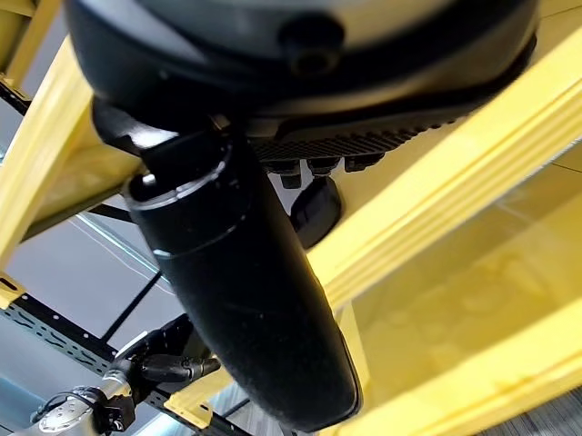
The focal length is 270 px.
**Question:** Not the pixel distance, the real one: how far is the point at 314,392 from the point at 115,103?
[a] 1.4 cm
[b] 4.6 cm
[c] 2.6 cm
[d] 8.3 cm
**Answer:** [d]

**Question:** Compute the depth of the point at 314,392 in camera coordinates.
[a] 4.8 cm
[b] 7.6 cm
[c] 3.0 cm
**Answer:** [b]

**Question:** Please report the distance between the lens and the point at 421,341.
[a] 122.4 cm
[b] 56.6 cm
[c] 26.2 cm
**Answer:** [b]

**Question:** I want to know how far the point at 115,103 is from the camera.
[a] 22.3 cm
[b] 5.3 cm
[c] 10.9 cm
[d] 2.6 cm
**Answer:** [b]

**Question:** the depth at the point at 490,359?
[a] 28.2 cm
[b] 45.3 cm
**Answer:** [b]

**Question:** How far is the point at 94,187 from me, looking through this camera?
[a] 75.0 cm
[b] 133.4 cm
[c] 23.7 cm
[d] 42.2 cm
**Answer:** [d]

